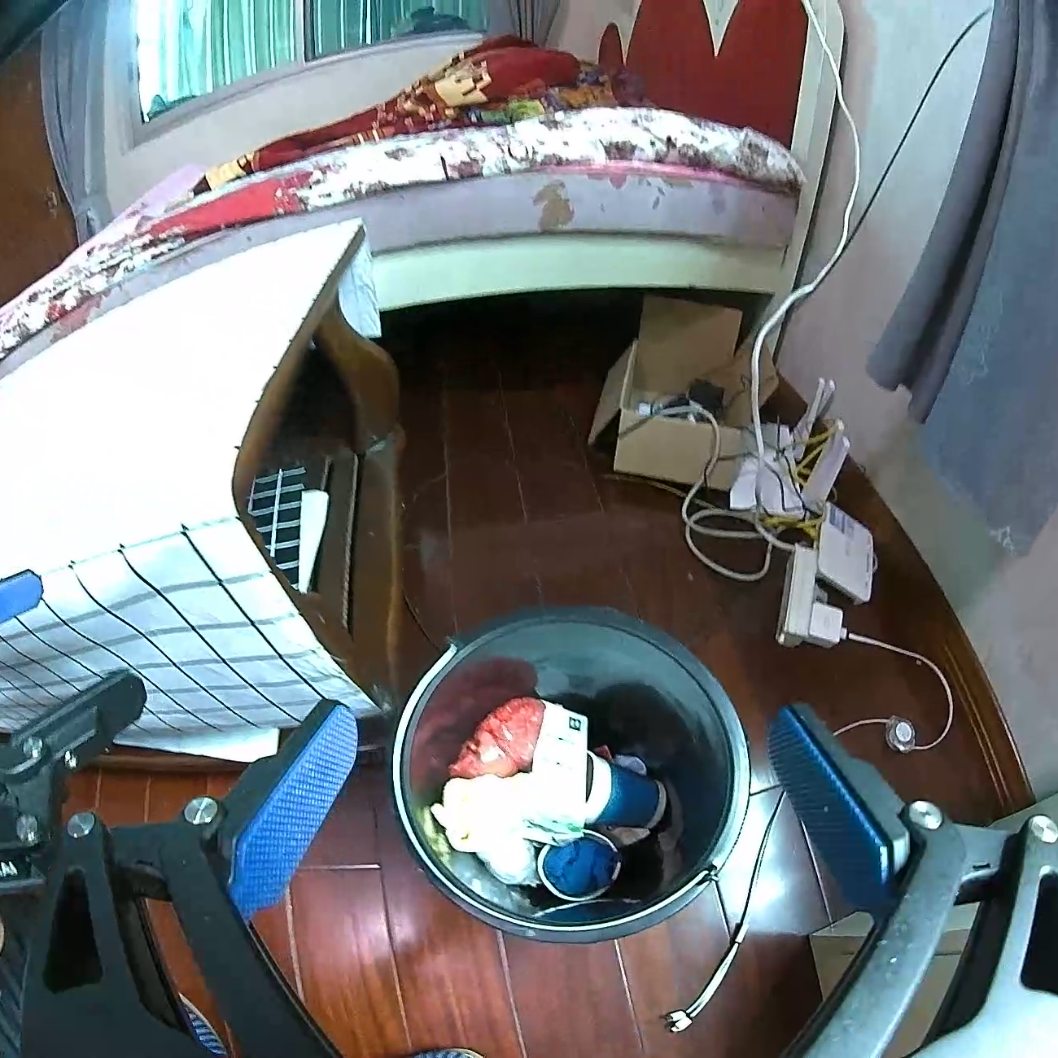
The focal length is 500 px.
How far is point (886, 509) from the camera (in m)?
0.683
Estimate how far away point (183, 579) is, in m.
0.203
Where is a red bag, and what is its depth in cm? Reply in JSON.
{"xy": [503, 736], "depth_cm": 39.6}
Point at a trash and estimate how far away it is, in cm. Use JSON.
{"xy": [547, 781], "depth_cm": 39.2}
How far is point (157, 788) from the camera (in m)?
0.453
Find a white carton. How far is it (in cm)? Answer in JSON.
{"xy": [564, 745], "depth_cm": 43.2}
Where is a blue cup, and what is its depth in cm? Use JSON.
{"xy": [579, 867], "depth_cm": 38.8}
